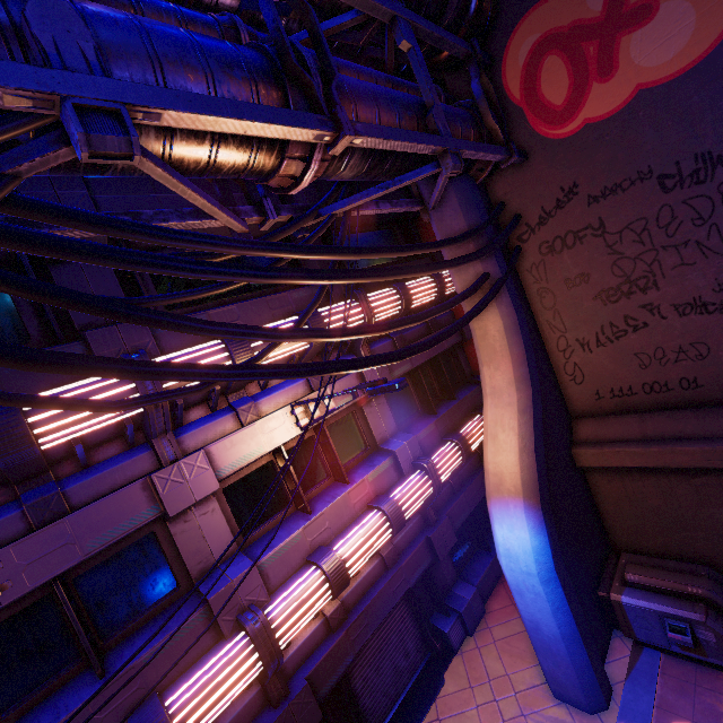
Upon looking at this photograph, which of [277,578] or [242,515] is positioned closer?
[277,578]

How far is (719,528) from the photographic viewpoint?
7.59m

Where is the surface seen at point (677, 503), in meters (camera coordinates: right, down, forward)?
(6.96, 3.12, 7.96)

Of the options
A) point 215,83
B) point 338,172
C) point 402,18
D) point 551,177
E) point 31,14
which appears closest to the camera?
point 31,14

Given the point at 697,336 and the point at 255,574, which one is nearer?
the point at 255,574

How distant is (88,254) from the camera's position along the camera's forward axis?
9.24 feet

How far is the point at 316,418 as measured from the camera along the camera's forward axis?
23.7ft

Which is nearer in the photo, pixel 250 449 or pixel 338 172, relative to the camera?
pixel 338 172

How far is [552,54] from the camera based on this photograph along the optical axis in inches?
286

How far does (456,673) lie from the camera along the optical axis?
8805 millimetres

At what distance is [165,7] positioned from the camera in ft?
13.7

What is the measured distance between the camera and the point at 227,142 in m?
3.88

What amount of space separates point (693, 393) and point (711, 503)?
233 cm

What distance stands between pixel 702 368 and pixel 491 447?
14.5ft

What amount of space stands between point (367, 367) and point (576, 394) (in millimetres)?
6858

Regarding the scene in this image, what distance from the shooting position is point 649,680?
7172 mm

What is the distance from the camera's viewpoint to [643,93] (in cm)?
658

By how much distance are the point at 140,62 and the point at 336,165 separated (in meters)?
2.60

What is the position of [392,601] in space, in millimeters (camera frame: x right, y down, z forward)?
(718, 5551, 8359)

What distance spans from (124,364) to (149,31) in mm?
2968

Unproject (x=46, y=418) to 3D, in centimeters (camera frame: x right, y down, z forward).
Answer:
(-416, 75, 478)

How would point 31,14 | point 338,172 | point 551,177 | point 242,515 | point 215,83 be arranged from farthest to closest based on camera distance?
point 551,177 → point 242,515 → point 338,172 → point 215,83 → point 31,14

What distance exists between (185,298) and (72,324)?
3370 millimetres
